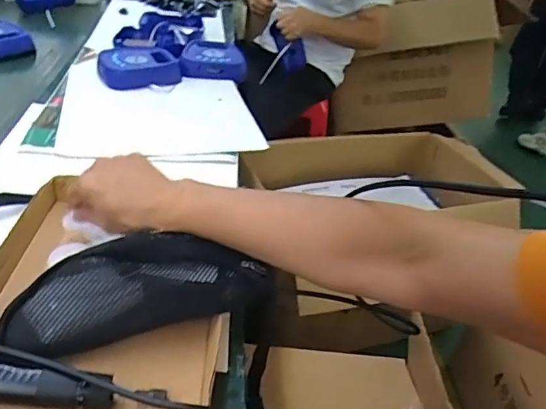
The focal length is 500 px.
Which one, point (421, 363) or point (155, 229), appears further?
point (421, 363)

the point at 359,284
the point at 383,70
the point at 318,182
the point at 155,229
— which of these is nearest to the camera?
the point at 359,284

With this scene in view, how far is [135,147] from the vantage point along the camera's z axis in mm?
1217

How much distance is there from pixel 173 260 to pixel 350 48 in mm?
1259

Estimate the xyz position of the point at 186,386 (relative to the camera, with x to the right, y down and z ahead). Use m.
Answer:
(-0.086, 0.180, 0.484)

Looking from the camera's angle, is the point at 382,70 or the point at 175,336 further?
the point at 382,70

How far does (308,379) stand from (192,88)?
0.67 m

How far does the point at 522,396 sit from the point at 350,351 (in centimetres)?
38.0

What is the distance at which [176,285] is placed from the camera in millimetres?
521

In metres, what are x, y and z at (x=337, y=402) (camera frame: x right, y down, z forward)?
(0.123, 0.384, 0.966)

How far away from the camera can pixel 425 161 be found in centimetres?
160.2

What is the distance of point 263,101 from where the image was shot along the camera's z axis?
1629 millimetres

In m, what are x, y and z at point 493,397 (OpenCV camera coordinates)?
(0.505, 0.446, 1.178)

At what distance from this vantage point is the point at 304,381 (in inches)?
39.78

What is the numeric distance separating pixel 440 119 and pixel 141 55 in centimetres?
130.3

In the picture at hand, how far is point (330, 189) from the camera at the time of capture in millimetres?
1525

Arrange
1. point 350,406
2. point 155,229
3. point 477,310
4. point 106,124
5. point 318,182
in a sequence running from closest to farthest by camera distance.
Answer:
point 477,310, point 155,229, point 350,406, point 106,124, point 318,182

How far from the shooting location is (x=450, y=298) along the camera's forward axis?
1.336 ft

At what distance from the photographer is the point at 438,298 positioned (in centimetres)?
41.5

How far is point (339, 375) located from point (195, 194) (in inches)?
26.16

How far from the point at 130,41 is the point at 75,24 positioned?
15.23 inches

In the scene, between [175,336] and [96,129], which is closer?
[175,336]

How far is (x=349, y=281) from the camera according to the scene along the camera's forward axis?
1.565ft
